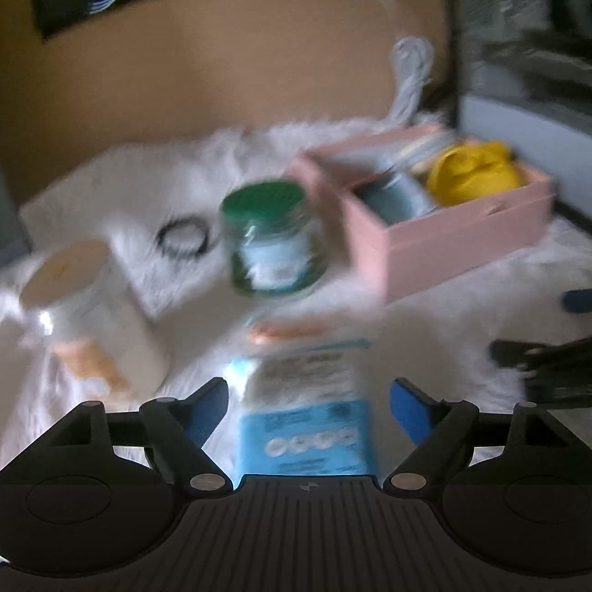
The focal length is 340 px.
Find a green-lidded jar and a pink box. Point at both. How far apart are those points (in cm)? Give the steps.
Green-lidded jar: pixel (274, 243), depth ~ 23.0 cm
Pink box: pixel (401, 260), depth ~ 23.6 cm
Gap across the image ~ 9.1 cm
Depth gap = 23.6 - 23.0 = 0.6 cm
Distance = sqrt(gap across the image**2 + depth gap**2) = sqrt(9.1**2 + 0.6**2) = 9.1 cm
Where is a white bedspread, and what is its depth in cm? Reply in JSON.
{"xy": [451, 342], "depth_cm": 23.2}
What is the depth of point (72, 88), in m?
0.236
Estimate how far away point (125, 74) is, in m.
0.258
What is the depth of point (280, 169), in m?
0.364
